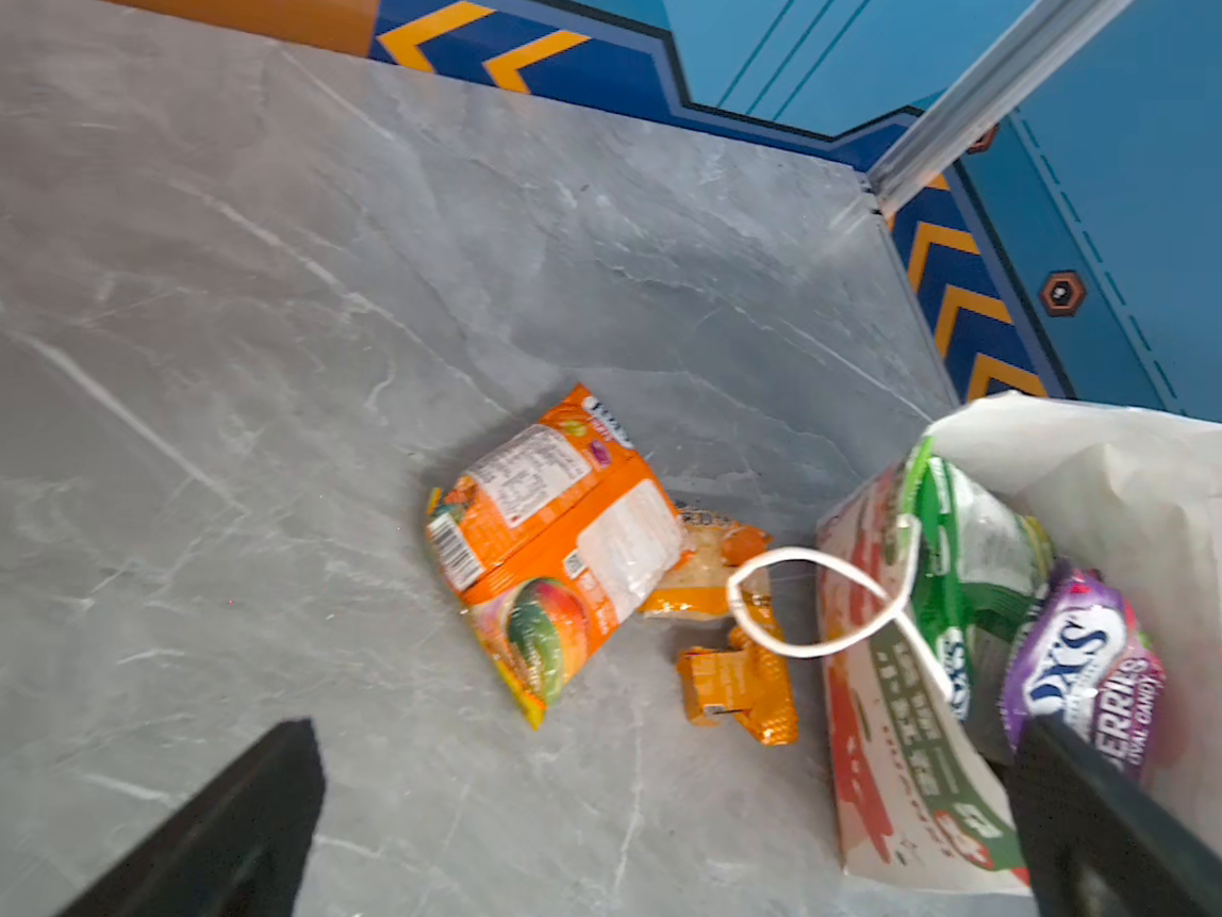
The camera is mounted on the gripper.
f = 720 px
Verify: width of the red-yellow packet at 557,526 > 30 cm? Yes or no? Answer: no
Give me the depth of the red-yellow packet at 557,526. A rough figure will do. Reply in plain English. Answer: The camera sees the red-yellow packet at 557,526 at a depth of 40 cm.
